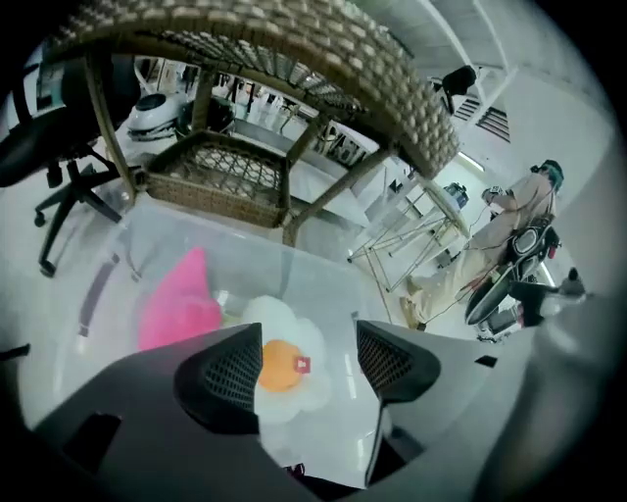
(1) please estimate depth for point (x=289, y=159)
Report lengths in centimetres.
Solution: 51.0
